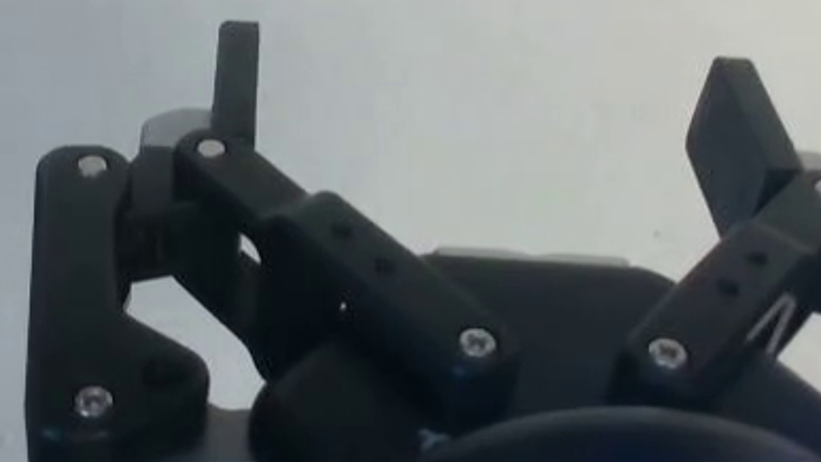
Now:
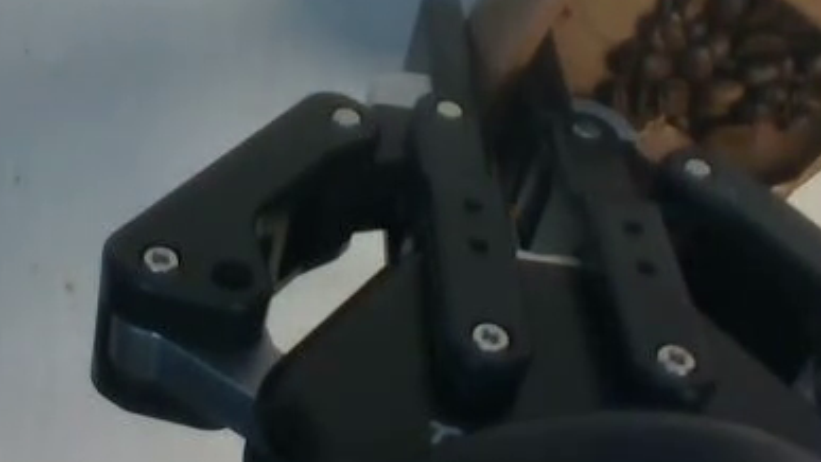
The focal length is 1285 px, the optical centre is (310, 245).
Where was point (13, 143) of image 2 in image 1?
out of view
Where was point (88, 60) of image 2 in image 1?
out of view
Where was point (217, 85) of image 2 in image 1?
out of view
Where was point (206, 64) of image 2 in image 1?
out of view
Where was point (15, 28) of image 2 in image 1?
out of view
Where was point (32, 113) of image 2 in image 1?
out of view
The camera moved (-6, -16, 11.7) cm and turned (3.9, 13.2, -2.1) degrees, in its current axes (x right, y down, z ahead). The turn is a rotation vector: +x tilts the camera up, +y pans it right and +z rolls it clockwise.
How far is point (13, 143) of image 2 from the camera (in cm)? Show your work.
Match in image 1: out of view, so can't triangulate
Depth by eye: about 32.0 cm
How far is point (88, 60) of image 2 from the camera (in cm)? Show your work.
Match in image 1: out of view, so can't triangulate
Depth by eye: about 30.7 cm
